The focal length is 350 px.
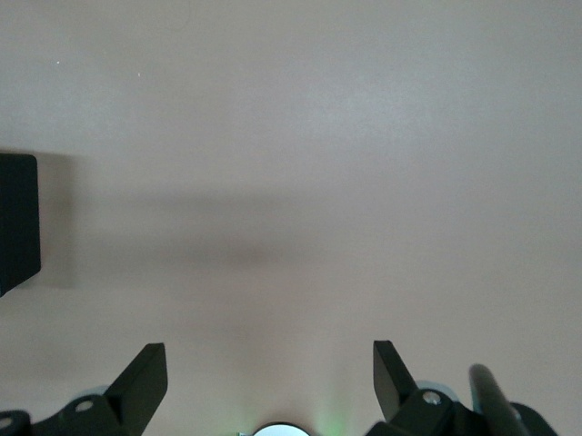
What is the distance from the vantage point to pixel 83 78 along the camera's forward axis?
590 millimetres

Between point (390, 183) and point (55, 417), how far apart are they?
569 mm

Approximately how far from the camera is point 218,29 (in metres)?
0.564

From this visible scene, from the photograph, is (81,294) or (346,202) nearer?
(346,202)

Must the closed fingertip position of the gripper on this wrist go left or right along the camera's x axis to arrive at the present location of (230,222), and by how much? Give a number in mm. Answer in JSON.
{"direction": "left", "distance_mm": 102}

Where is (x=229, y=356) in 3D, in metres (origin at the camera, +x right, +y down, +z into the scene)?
(-0.125, 0.270, 0.689)

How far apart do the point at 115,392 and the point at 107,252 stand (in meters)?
0.614

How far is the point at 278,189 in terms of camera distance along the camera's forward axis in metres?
0.615

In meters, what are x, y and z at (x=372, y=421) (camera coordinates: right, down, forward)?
(0.160, 0.408, 0.706)

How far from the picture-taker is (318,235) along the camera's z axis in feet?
2.063

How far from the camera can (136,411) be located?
122 mm

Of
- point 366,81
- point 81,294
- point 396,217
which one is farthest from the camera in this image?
point 81,294

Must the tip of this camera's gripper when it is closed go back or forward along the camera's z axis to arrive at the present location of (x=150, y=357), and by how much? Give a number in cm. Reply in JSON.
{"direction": "back", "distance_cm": 2.9}

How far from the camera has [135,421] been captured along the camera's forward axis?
12.1 centimetres

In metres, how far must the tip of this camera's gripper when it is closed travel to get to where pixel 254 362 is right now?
0.575

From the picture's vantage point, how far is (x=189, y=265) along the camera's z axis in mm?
652

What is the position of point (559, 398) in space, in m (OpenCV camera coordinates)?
(0.514, 0.346, 0.674)

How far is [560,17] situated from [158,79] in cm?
64.3

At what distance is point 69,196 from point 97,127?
13.9cm

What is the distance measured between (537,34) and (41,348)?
3.479 feet

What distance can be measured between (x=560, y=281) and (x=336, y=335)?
0.416m

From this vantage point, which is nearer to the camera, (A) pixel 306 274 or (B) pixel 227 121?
(B) pixel 227 121

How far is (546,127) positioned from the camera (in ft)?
1.880

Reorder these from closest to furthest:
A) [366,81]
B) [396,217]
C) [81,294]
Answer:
1. [366,81]
2. [396,217]
3. [81,294]

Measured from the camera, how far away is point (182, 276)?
65.8 cm

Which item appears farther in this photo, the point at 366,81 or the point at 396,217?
the point at 396,217

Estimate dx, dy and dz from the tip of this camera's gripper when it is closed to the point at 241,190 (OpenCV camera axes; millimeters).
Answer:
(-80, -111, 454)
